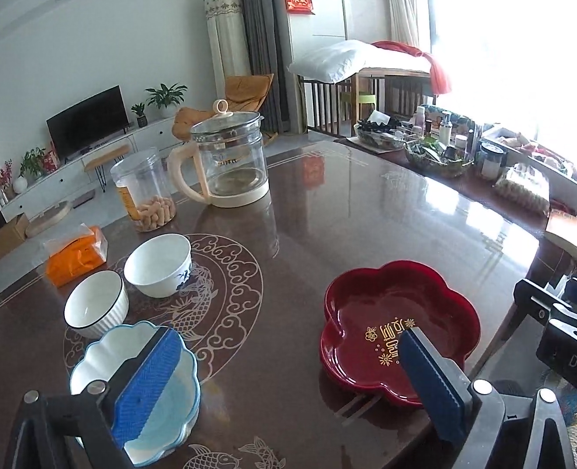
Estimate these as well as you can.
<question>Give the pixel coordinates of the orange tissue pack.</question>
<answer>(76, 255)</answer>
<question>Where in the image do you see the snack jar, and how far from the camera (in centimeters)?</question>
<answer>(146, 193), 49.4 cm</answer>
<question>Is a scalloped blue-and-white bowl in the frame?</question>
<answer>Yes.</answer>
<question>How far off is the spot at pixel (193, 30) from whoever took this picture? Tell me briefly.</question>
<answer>Roughly 217.5 cm from the viewpoint.</answer>
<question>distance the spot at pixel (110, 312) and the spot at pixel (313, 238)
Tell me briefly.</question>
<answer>About 33.5 cm, straight-line.</answer>
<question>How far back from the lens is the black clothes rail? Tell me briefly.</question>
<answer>I don't see any black clothes rail in this image.</answer>
